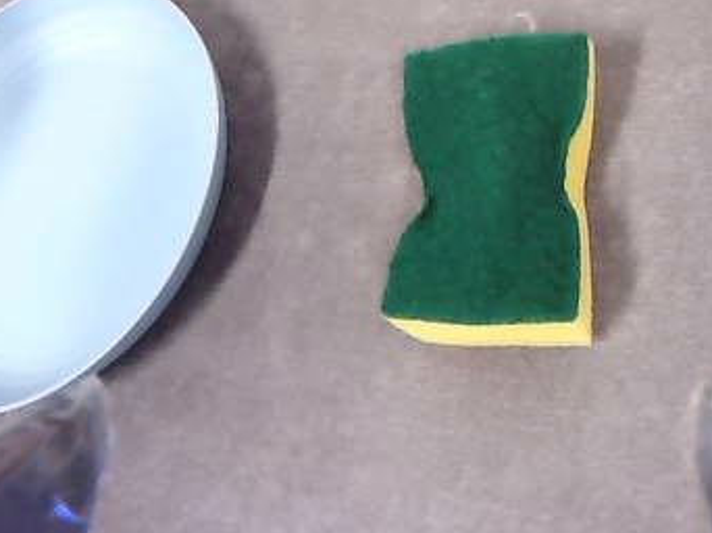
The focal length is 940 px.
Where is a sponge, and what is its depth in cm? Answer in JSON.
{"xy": [492, 188], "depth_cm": 30.1}
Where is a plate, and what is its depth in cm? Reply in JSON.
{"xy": [36, 192], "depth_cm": 42.6}
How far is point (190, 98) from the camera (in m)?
0.40
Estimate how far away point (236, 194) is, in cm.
38.7
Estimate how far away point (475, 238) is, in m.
0.30
